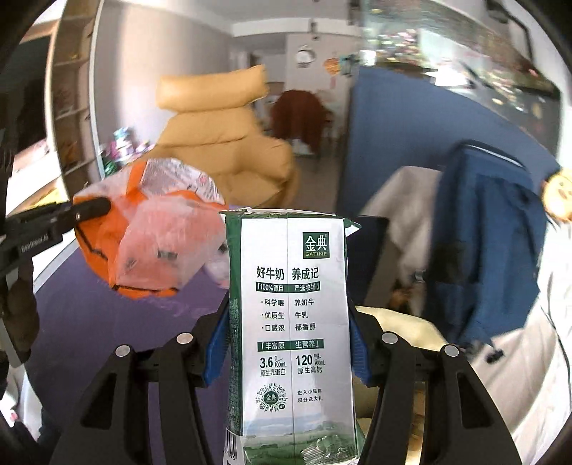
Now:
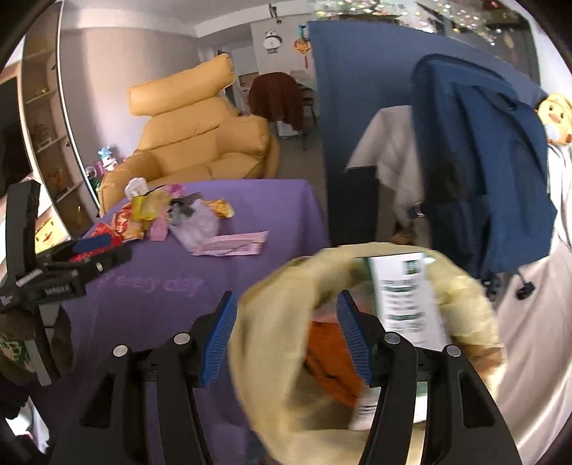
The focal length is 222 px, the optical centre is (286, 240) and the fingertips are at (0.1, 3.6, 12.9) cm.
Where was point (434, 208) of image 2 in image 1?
[433, 282]
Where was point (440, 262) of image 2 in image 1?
[428, 330]
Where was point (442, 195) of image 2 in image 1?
[442, 275]
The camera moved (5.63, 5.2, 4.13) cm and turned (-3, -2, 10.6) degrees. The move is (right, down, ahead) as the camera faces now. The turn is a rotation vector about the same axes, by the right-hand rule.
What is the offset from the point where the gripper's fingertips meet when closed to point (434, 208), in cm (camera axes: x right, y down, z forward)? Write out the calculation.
Match in image 1: (433, 282)
Lens distortion: too large to triangulate
Depth by eye: about 26.6 cm
Right of the camera: about 21.6 cm
Down from the camera: about -4.7 cm
From the fingertips = (right, down, depth) - fingertips = (21.6, -4.7, 26.6) - (0.1, 3.6, 12.9) = (21.5, -8.3, 13.7) cm
Would closing now pinch that exact spot? no
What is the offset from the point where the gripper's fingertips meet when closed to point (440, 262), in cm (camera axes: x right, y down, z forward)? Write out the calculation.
Match in image 1: (428, 330)
Lens distortion: too large to triangulate
Depth by eye: about 19.3 cm
Right of the camera: about 16.5 cm
Down from the camera: about 2.3 cm
From the fingertips = (right, down, depth) - fingertips = (16.5, 2.3, 19.3) - (0.1, 3.6, 12.9) = (16.4, -1.3, 6.4) cm
Would closing now pinch that exact spot? no
